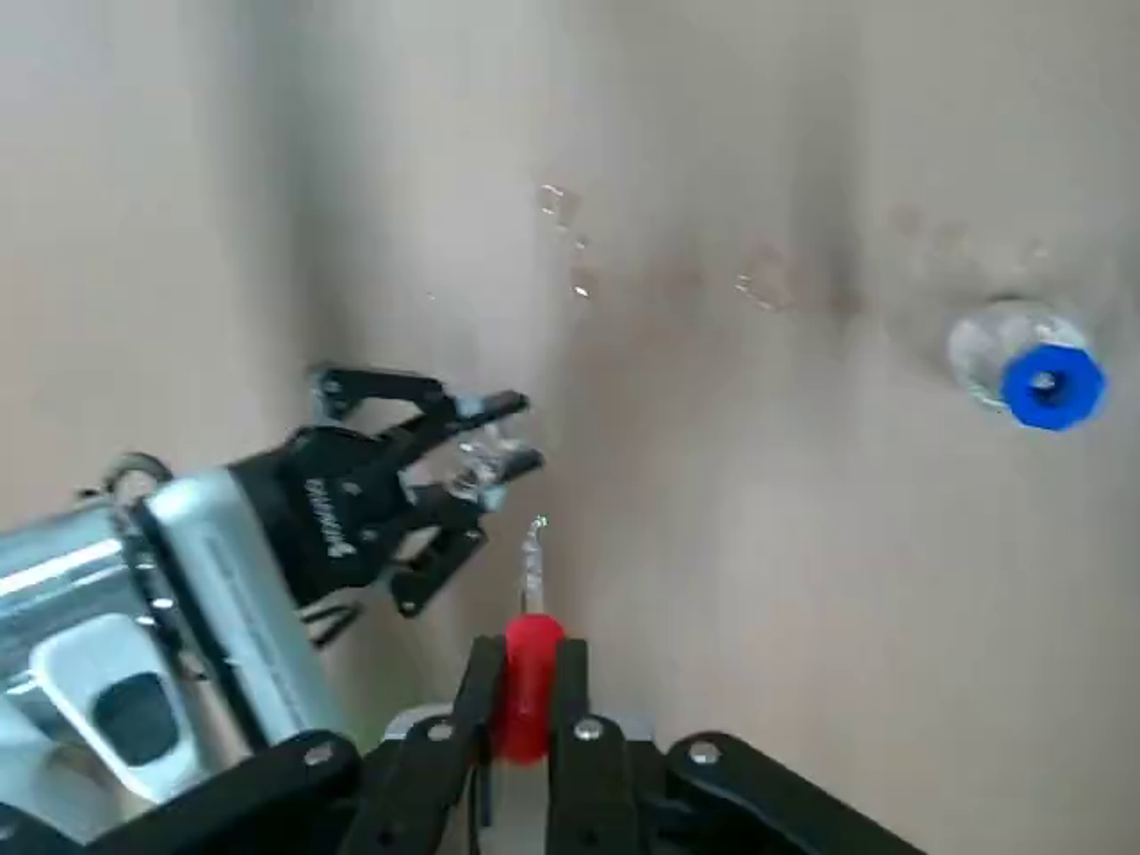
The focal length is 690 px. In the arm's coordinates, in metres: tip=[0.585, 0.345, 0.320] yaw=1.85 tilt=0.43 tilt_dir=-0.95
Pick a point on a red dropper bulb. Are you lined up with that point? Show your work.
Red dropper bulb: at (524, 686)
Spot straight below the gripper: (756, 398)
Offset right in the picture ≈ 0.005 m, ignoring height (the point only appears left of the landing spot because of the viewpoint)
Offset up in the picture ≈ 0.005 m, ignoring height (the point only appears below the landing spot because of the viewpoint)
Picture right, in the arm's axes = (cos(yaw), sin(yaw)) = (cos(1.85), sin(1.85)) = (-0.276, 0.961)
Picture up, in the arm's axes = (-sin(yaw), cos(yaw)) = (-0.961, -0.276)
Move = offset right × picture right + offset up × picture up = 0.005 × (-0.276, 0.961) + 0.005 × (-0.961, -0.276) = (-0.006, 0.003) m
Goal = tip + move = (0.585, 0.345) + (-0.006, 0.003) = (0.579, 0.348) m
Length of the move = √((-0.006)² + 0.003²) = 0.007 m
Lined up (within 0.02 m)? 0.007 < 0.02, so yes
